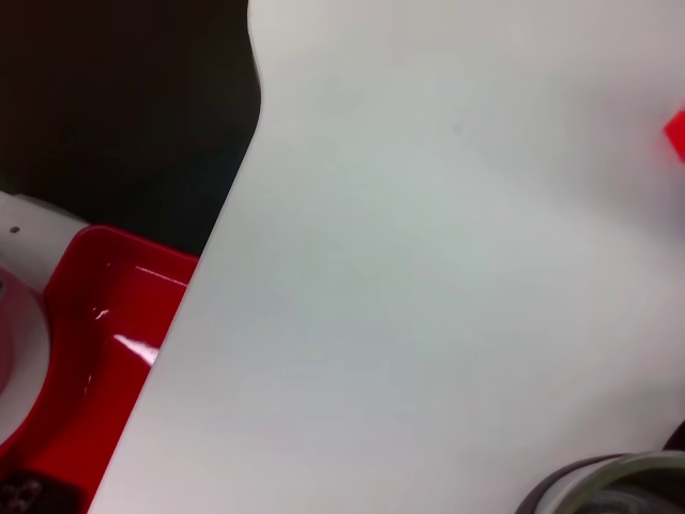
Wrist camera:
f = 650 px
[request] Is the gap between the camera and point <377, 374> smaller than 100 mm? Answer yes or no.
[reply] No
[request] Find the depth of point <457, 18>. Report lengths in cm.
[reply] Approx. 26.8 cm
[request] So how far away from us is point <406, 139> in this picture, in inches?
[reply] Approx. 9.8 in
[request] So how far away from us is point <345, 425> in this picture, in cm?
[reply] Approx. 21.6 cm
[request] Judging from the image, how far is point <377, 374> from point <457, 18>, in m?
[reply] Approx. 0.150 m
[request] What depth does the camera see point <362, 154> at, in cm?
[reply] Approx. 24.7 cm
